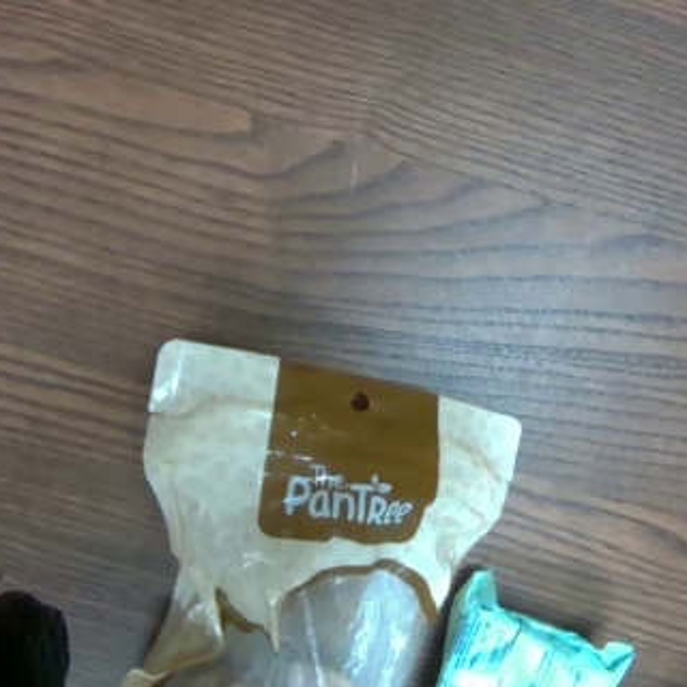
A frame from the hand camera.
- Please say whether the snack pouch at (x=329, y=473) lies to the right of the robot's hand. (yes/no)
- No.
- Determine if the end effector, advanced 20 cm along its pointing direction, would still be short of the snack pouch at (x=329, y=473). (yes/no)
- No.
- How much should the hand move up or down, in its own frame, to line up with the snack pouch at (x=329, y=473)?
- Down: 6.6 cm.
